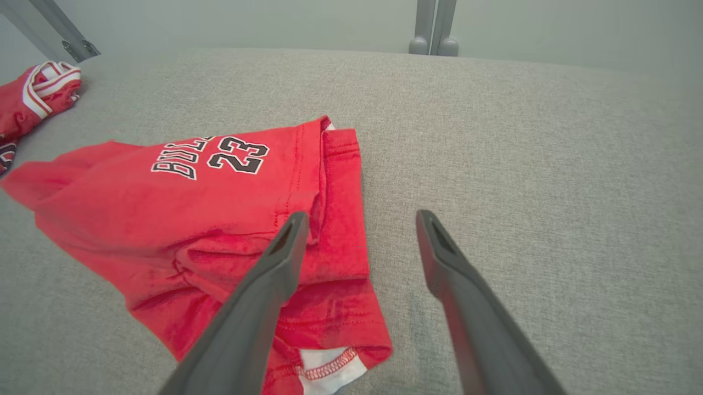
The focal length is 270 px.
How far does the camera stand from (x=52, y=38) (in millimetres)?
686

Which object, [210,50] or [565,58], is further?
[565,58]

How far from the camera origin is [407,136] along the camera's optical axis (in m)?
0.26

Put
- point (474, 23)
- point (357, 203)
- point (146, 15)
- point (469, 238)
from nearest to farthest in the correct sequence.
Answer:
point (357, 203) → point (469, 238) → point (474, 23) → point (146, 15)

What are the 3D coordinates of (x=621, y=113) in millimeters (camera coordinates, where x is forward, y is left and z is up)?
(260, -271, 84)

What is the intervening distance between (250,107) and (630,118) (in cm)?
39.1

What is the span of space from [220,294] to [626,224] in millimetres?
289

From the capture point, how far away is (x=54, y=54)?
27.23 inches

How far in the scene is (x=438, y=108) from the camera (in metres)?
0.28

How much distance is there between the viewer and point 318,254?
0.15 metres

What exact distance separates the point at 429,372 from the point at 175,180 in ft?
0.61

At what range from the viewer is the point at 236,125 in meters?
0.28

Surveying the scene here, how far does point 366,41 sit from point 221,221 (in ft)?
2.02

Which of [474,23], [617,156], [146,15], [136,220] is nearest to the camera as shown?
[136,220]

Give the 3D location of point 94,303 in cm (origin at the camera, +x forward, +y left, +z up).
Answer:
(20.4, 20.1, -8.4)

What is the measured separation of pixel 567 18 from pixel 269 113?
59.2 centimetres

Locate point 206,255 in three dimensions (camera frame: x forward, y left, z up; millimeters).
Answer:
(140, 75, -31)

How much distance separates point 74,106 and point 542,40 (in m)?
0.81

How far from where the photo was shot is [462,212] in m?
0.21

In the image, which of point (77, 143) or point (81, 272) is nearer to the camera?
point (81, 272)

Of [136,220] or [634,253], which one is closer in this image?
[136,220]

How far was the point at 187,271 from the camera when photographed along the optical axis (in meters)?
0.16

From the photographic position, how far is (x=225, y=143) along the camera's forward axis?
180 millimetres
